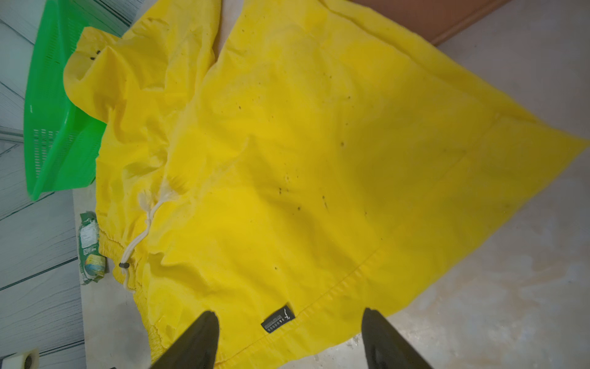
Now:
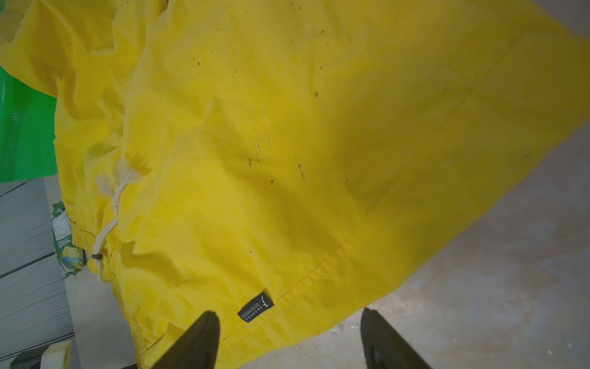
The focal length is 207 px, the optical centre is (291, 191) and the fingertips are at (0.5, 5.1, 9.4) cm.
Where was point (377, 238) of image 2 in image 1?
[390, 262]
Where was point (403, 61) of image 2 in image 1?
[413, 125]
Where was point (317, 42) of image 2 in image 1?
[344, 105]
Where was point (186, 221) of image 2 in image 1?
[216, 238]
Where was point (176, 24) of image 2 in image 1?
[224, 75]
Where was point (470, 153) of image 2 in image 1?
[465, 199]
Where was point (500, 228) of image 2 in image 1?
[490, 259]
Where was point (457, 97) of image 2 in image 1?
[454, 156]
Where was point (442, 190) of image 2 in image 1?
[444, 226]
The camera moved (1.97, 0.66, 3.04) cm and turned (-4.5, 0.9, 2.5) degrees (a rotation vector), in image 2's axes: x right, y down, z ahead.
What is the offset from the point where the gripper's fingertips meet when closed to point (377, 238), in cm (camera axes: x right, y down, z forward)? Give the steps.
In image 1: (390, 262)
Lens distortion: small
Without the rotation = (390, 262) rotated by (4.5, -0.9, -2.5) degrees = (386, 240)
Disparity in x = 386 - 377 = 9 px, too small to triangulate
Estimated depth ~ 12.6 cm
Right of the camera ~ 5.3 cm
Down from the camera ~ 2.7 cm
From the fingertips = (right, down, depth) - fingertips = (5.3, 2.7, 12.6) - (0.5, 5.1, 9.4) = (4.8, -2.4, 3.2) cm
Would closing now pinch that exact spot? no
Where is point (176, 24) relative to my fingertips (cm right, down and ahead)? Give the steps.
In image 1: (224, 75)
Lens distortion: small
Without the rotation = (224, 75) rotated by (4.5, -0.9, -2.5) degrees = (211, 55)
Disparity in x = 211 - 176 = 35 px
Pixels from centre = 211 - 291 = -80 px
Depth = (focal length * move right - pixels from centre * move ahead) / disparity = (207 * 1.97 - (-80) * 3.04) / 35 = (407.79 - (-243.2)) / 35 = 650.99 / 35 = 18.6 cm
Right of the camera ~ -10.3 cm
Down from the camera ~ -14.1 cm
From the fingertips = (right, down, depth) - fingertips = (-10.3, -14.1, 18.6) - (0.5, 5.1, 9.4) = (-10.8, -19.2, 9.2) cm
Would closing now pinch that exact spot? no
